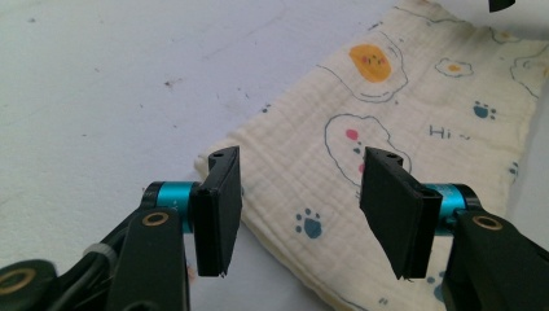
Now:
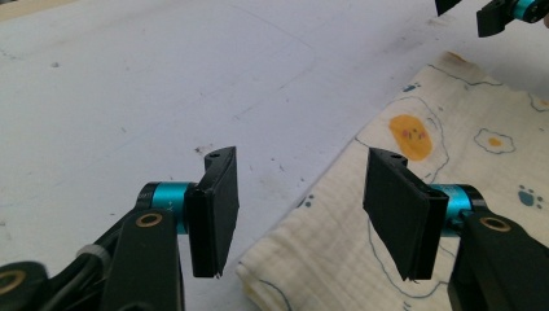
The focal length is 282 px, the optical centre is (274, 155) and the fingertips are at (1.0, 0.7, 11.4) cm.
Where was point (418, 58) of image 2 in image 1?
[384, 4]
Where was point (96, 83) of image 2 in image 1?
[71, 34]
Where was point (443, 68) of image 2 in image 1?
[407, 8]
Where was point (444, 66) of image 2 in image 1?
[408, 7]
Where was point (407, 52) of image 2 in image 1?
[375, 1]
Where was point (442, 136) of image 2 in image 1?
[402, 63]
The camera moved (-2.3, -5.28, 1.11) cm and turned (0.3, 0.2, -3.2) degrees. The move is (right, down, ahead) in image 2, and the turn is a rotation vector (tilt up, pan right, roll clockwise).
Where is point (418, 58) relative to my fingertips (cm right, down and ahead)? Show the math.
Same point in image 1: (384, 4)
Lens distortion: small
Without the rotation = (384, 4) rotated by (-0.3, -0.2, 3.2) degrees = (391, 12)
Parallax in y = 12 - 58 = -46 px
Pixels from centre = 12 - 155 = -143 px
Depth = (focal length * move down - pixels from centre * move ahead) / parallax = (282 * (-5.28) - (-143) * 1.11) / (-46) = (-1488.96 - (-158.73)) / (-46) = -1330.23 / (-46) = 28.9 cm
Right of the camera ≈ 14.9 cm
Down from the camera ≈ -10.0 cm
Offset = (right, down, depth) - fingertips = (14.9, -10.0, 28.9) - (1.0, 0.7, 11.4) = (13.9, -10.7, 17.5) cm
Between the fingers? no
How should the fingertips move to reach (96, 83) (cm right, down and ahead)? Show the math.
Same point in image 1: (71, 34)
Lens distortion: small
Without the rotation = (71, 34) rotated by (-0.3, -0.2, 3.2) degrees = (77, 24)
Parallax in y = 24 - 83 = -59 px
Pixels from centre = 24 - 155 = -131 px
Depth = (focal length * move down - pixels from centre * move ahead) / parallax = (282 * (-5.28) - (-131) * 1.11) / (-59) = (-1488.96 - (-145.41)) / (-59) = -1343.55 / (-59) = 22.8 cm
Right of the camera ≈ -14.6 cm
Down from the camera ≈ -5.9 cm
Offset = (right, down, depth) - fingertips = (-14.6, -5.9, 22.8) - (1.0, 0.7, 11.4) = (-15.6, -6.6, 11.4) cm
Between the fingers? no
